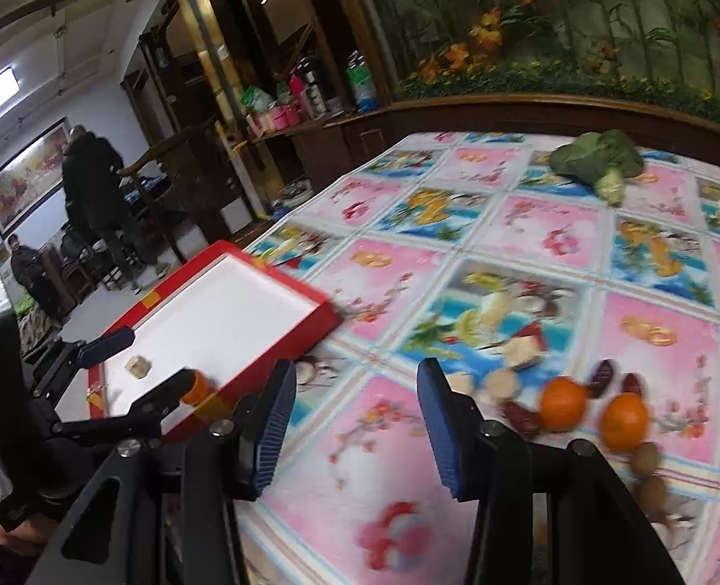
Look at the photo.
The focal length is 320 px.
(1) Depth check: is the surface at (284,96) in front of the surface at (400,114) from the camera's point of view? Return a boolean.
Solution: false
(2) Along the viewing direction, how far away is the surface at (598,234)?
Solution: 26.7 centimeters
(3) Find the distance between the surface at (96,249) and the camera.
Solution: 245.5 centimeters
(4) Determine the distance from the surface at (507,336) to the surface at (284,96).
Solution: 212.9 centimeters
